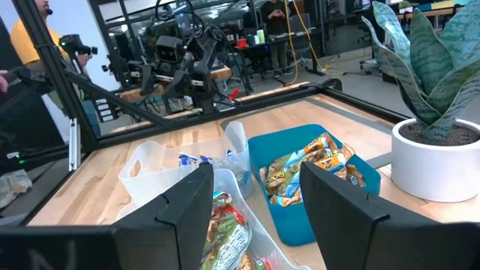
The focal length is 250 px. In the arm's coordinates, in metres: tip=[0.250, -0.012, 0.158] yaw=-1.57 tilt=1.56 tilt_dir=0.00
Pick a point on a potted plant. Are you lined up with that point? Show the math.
Potted plant: at (432, 62)
Going straight down, the gripper lands: below the picture
Gap right in the picture ≈ 0.204 m
Gap up in the picture ≈ 0.180 m
Picture right, in the arm's axes = (cos(yaw), sin(yaw)) = (cos(-1.57), sin(-1.57)) = (0.001, -1.000)
Picture up, in the arm's axes = (-sin(yaw), cos(yaw)) = (1.000, 0.001)
Move = gap right × picture right + gap up × picture up = 0.204 × (0.001, -1.000) + 0.180 × (1.000, 0.001) = (0.180, -0.204) m
Goal = tip + move = (0.250, -0.012) + (0.180, -0.204) = (0.430, -0.216) m
Length of the move = √(0.180² + (-0.204)²) = 0.272 m
Lined up (within 0.02 m)? 0.272 ≥ 0.02, so no
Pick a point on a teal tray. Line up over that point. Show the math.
Teal tray: at (271, 145)
Going straight down, the gripper lands: below the picture
Gap right in the picture ≈ 0.017 m
Gap up in the picture ≈ 0.281 m
Picture right, in the arm's axes = (cos(yaw), sin(yaw)) = (cos(-1.57), sin(-1.57)) = (0.001, -1.000)
Picture up, in the arm's axes = (-sin(yaw), cos(yaw)) = (1.000, 0.001)
Move = gap right × picture right + gap up × picture up = 0.017 × (0.001, -1.000) + 0.281 × (1.000, 0.001) = (0.281, -0.017) m
Goal = tip + move = (0.250, -0.012) + (0.281, -0.017) = (0.531, -0.029) m
Length of the move = √(0.281² + (-0.017)²) = 0.282 m
Lined up before moving (within 0.02 m)? 0.282 ≥ 0.02, so no
